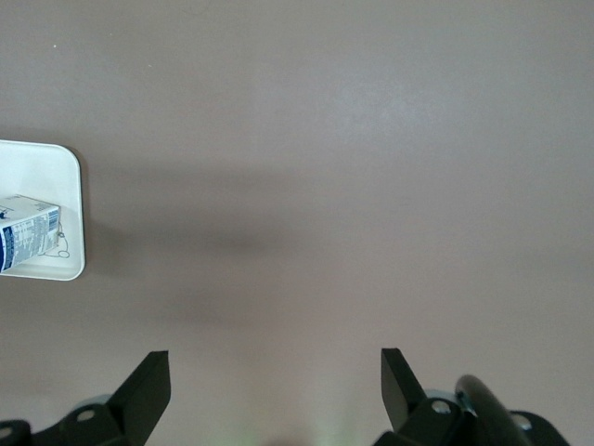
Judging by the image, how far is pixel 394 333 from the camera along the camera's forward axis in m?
0.602

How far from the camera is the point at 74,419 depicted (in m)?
0.101

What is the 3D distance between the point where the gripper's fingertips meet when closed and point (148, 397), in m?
0.056

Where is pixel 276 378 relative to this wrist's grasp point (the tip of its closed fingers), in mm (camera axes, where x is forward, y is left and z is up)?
(465, 30, -211)

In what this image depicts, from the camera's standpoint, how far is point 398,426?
0.122 metres

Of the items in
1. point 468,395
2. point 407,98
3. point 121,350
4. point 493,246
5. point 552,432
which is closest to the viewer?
point 552,432

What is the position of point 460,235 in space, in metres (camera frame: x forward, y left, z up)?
(0.560, -0.253, -0.017)

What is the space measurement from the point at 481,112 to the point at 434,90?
7.6 centimetres

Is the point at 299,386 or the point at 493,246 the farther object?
the point at 299,386

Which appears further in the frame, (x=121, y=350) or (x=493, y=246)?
(x=121, y=350)

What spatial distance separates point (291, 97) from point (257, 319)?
0.358 meters

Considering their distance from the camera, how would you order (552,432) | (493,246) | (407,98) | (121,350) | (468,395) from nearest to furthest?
(552,432) < (468,395) < (407,98) < (493,246) < (121,350)

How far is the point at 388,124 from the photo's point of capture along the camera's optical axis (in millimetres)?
524

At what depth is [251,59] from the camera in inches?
19.99

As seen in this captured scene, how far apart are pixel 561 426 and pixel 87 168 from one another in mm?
915

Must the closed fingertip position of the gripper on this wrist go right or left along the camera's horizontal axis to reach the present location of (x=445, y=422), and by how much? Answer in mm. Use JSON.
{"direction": "right", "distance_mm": 51}

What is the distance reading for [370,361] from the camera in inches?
24.25

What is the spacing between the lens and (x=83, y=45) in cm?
50.9

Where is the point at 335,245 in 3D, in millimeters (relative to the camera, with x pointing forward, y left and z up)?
(569, -57, -34)

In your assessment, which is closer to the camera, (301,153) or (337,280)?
(301,153)

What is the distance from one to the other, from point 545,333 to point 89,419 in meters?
0.694

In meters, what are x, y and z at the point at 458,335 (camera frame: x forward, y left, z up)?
(0.600, -0.268, -0.187)

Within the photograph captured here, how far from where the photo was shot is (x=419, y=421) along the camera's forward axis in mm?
98

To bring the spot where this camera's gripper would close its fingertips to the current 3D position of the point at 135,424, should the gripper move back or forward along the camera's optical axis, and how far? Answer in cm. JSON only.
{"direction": "back", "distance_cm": 4.5}

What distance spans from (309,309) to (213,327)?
167 millimetres

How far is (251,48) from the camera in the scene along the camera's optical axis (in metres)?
0.505

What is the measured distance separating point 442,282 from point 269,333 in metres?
0.297
